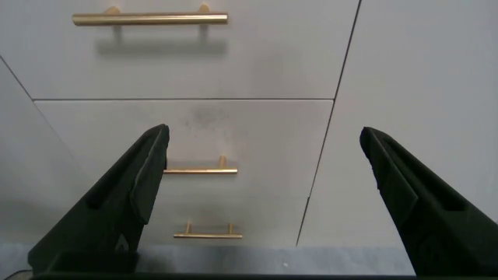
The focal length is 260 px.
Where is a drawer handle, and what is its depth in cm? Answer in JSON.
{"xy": [111, 18], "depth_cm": 23.1}
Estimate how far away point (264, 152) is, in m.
0.40
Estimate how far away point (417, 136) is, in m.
0.38
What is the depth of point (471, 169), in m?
0.44
